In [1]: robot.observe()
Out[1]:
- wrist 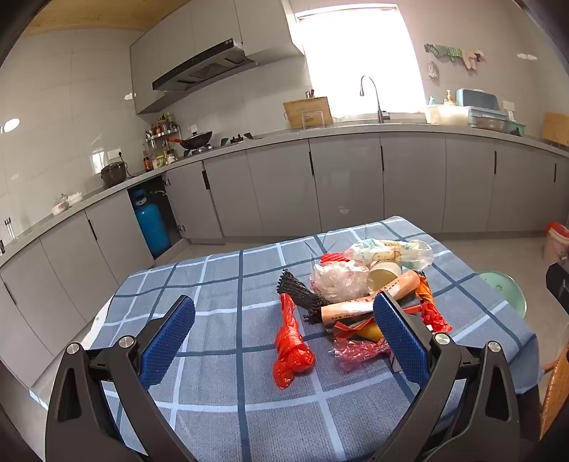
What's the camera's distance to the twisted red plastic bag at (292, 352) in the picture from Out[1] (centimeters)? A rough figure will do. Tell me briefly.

Estimated at 25 cm.

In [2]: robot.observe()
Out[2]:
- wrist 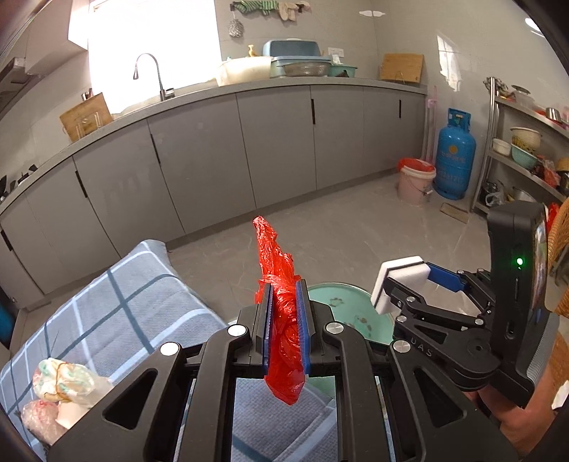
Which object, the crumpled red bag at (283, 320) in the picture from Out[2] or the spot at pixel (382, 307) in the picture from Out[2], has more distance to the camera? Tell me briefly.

Farther: the spot at pixel (382, 307) in the picture from Out[2]

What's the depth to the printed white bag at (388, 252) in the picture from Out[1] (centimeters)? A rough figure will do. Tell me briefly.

It's 36 cm away.

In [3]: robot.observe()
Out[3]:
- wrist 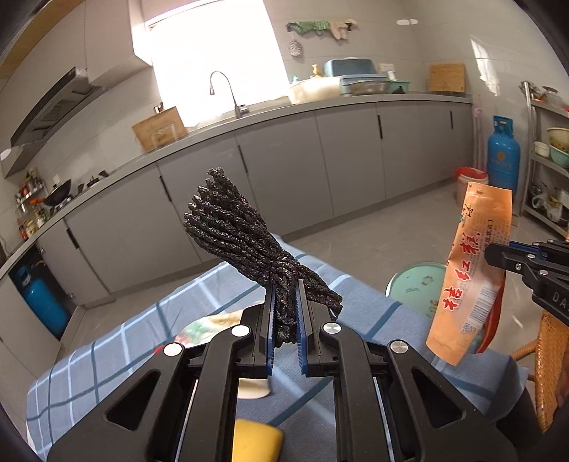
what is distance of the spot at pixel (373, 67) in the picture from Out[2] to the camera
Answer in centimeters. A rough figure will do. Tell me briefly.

I'd say 156 cm.

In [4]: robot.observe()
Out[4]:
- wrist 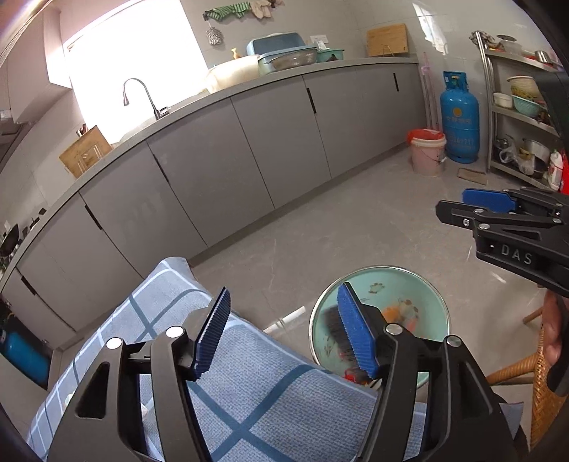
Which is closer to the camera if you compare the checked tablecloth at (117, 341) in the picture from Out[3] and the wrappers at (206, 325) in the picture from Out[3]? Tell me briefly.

The wrappers is closer to the camera.

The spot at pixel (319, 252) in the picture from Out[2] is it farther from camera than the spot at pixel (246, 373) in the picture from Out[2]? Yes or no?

yes

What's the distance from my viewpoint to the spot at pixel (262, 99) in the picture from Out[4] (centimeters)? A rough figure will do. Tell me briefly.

Somewhere near 91 cm.

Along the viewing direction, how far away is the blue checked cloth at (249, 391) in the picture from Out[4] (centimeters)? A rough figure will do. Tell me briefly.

I'd say 16 cm.

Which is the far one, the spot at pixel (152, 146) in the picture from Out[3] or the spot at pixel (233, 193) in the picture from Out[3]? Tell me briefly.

The spot at pixel (152, 146) in the picture from Out[3], I'd say.

